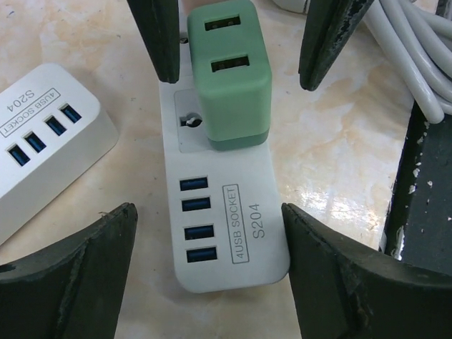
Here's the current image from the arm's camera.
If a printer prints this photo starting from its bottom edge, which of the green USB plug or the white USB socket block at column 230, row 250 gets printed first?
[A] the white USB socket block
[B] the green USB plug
[A]
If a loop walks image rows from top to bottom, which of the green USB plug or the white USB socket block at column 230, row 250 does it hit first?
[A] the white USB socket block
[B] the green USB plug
[B]
